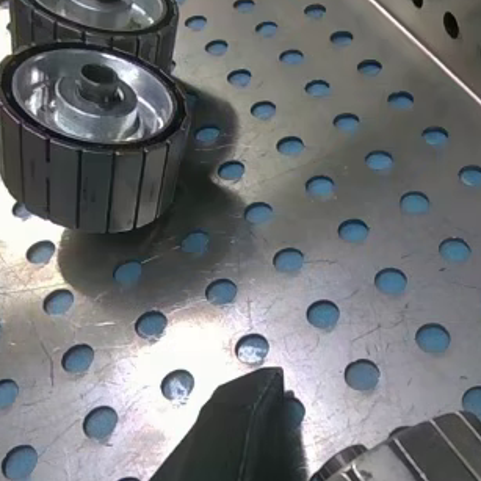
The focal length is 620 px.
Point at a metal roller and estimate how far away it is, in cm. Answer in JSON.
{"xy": [91, 119], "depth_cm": 12.4}
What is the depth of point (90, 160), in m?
0.117
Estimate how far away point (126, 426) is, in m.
0.116
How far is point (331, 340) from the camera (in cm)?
12.6
